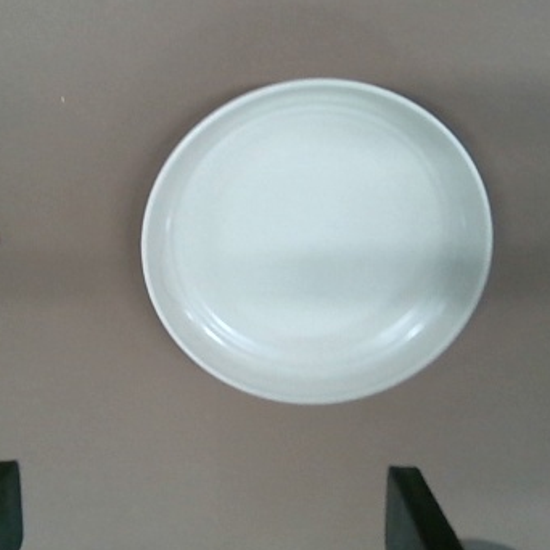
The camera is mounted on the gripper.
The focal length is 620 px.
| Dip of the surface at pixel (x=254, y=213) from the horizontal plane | 2 degrees |
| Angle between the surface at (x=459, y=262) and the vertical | 54 degrees |
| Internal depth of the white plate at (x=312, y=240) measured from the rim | 2.2 centimeters |
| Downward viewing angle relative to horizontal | 66 degrees |
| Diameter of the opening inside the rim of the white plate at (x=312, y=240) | 19.0 centimeters |
